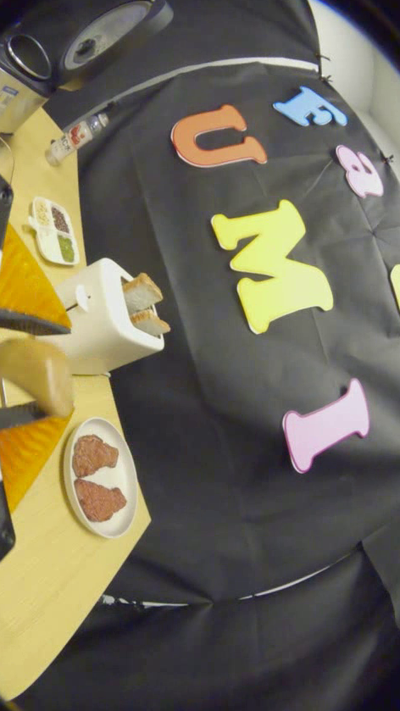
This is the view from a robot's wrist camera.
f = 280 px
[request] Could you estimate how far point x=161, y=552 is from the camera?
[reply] 65.7 centimeters.
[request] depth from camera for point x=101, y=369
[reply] 47.1 centimeters.
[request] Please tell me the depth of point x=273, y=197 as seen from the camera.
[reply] 68.2 centimeters.
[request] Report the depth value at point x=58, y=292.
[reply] 33.7 centimeters.
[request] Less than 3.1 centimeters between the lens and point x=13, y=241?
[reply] No.
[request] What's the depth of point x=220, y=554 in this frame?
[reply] 63.2 centimeters.
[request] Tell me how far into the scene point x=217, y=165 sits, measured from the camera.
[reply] 68.5 centimeters.
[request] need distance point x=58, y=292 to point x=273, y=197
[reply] 70.1 centimeters.
